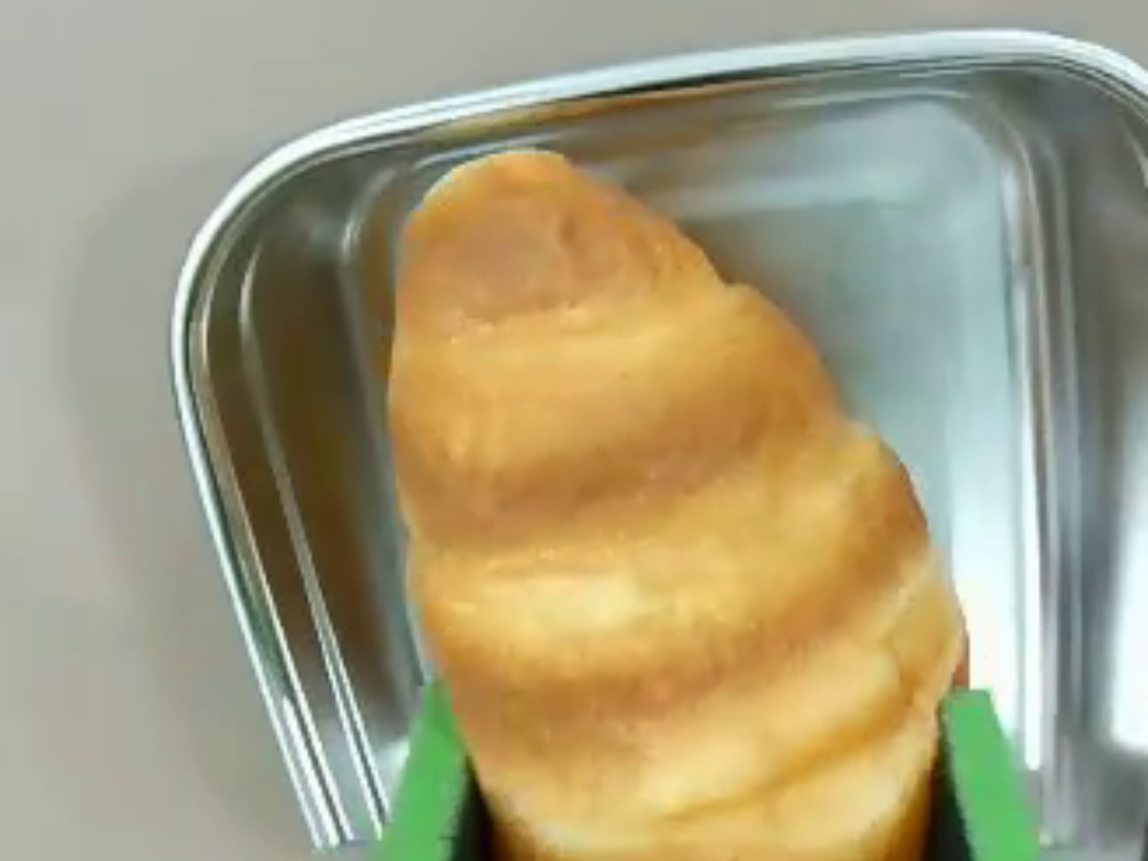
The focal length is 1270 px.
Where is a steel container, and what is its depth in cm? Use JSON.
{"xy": [1125, 414], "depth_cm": 18.1}
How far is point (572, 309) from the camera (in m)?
0.11
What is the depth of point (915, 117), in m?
0.18
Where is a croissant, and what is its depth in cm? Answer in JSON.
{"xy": [652, 586], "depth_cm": 11.2}
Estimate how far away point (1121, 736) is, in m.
0.19
